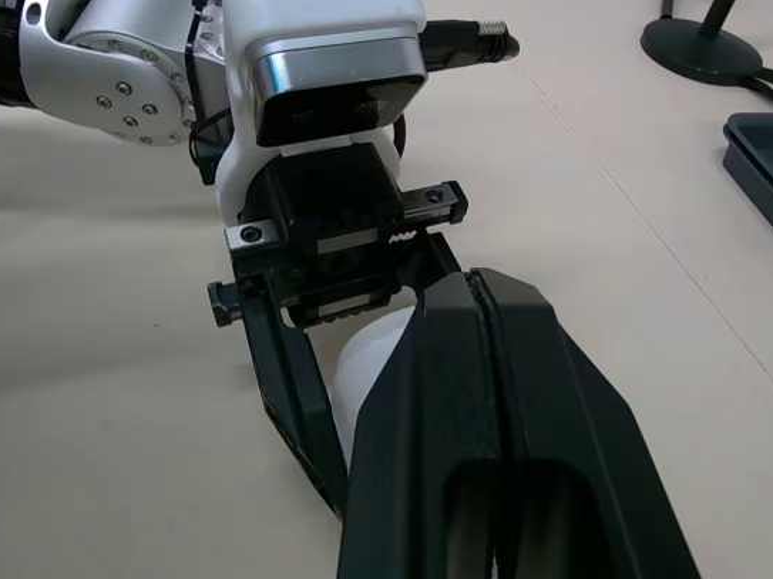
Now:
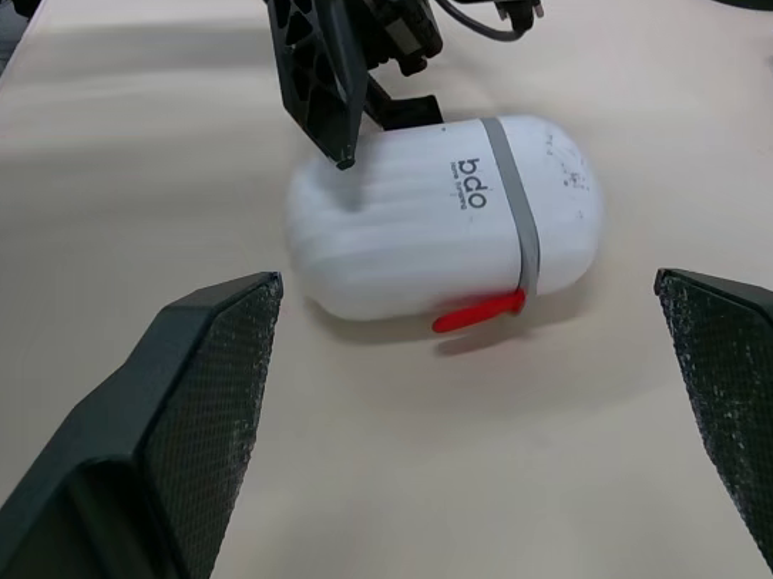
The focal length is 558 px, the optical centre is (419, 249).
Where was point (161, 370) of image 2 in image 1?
on the gripper
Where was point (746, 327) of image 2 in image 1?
on the gripper
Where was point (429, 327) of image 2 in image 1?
hidden
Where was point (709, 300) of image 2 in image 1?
on the gripper
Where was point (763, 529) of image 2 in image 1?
on the gripper
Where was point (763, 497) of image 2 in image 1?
on the gripper
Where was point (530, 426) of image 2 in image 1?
out of view
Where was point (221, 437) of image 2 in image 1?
on the gripper
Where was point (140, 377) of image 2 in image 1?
on the gripper
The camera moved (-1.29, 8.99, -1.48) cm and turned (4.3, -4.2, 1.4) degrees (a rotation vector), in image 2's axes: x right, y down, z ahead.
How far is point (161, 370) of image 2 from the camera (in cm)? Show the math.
Match in image 1: it moves with the camera, so can't triangulate
Estimated depth ≈ 6.4 cm
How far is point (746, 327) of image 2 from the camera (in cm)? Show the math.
Match in image 1: it moves with the camera, so can't triangulate
Estimated depth ≈ 7.6 cm
